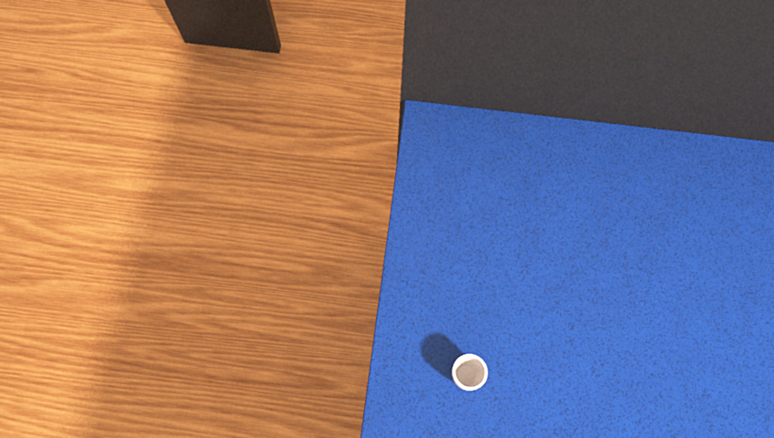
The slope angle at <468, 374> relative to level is 1 degree.
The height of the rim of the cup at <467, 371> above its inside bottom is 5 centimetres.
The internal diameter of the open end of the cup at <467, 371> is 5 centimetres.
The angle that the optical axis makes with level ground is 70 degrees.
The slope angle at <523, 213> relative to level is 0 degrees.
